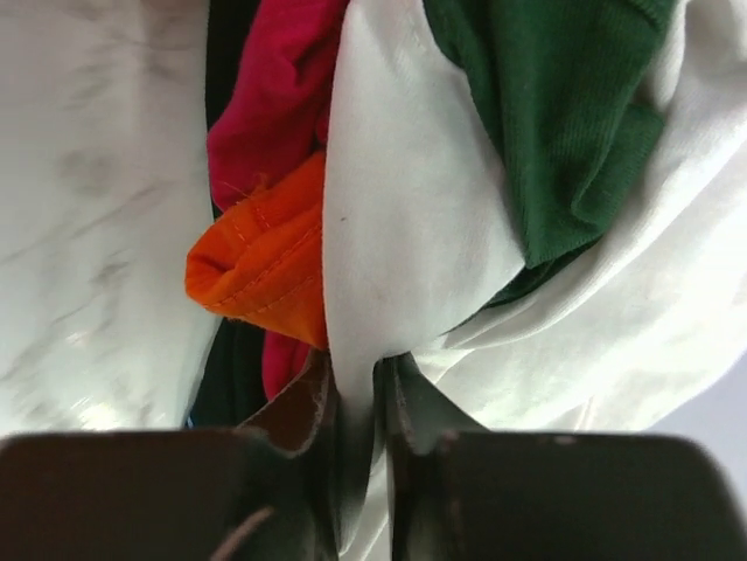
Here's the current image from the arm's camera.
Where is the white cloth at <397, 234> left-right relative to the gripper fingers, and how far, in cm? Tell me briefly. That's 0.8 centimeters to the right.
Find the depth of the white cloth at <397, 234>. In cm, please. Tell me briefly. It's roughly 10.3 centimeters from the lens.
